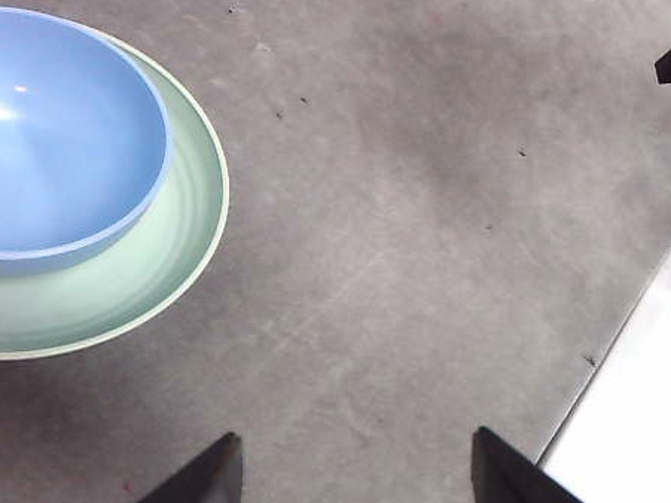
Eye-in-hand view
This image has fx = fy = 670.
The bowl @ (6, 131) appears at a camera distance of 0.326 m.
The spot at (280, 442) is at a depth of 0.328 m.
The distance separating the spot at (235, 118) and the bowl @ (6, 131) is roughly 0.133 m.
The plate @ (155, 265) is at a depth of 0.309 m.
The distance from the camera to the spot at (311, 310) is 0.371 m.
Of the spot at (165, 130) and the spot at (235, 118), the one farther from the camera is the spot at (235, 118).
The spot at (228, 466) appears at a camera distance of 0.107 m.
